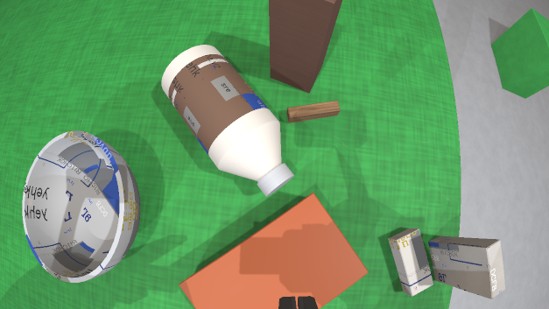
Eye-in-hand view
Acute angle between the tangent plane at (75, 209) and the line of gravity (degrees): 49
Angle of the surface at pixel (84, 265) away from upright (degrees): 20
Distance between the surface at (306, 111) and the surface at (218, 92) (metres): 0.092
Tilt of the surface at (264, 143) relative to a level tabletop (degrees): 41
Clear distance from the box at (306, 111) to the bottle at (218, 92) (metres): 0.019
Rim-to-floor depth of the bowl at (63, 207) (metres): 0.068
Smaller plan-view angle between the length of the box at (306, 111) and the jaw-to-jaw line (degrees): 10
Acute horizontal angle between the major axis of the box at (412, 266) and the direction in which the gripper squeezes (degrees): 71
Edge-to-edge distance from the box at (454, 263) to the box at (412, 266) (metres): 0.015
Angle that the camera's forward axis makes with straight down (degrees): 14
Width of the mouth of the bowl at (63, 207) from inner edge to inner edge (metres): 0.128
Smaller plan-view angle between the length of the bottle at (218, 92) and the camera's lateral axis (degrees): 53
